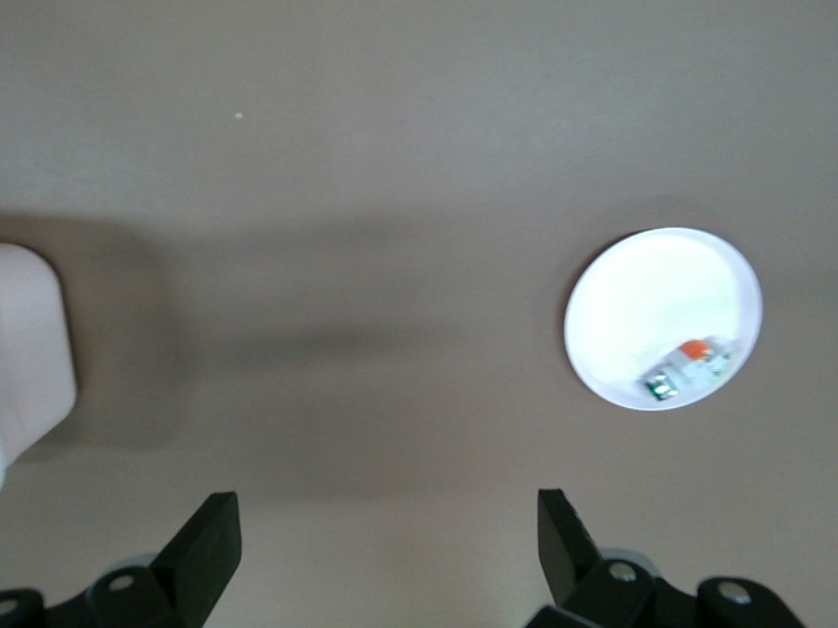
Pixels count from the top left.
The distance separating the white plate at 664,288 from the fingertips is 41.5 cm.
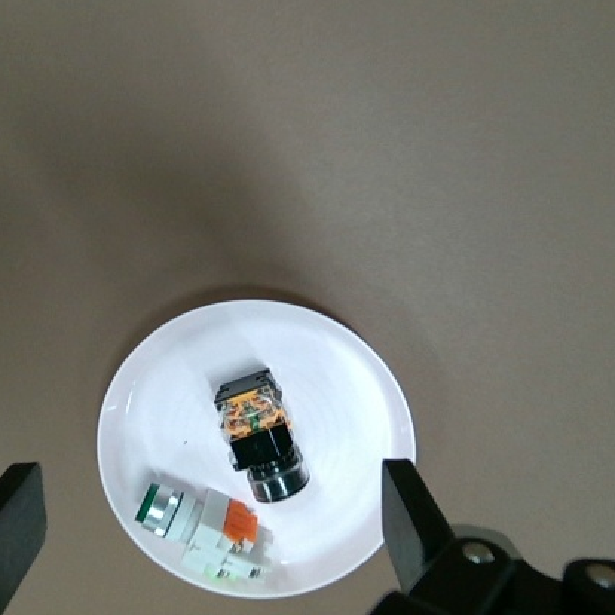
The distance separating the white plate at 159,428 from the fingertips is 19.2 cm.
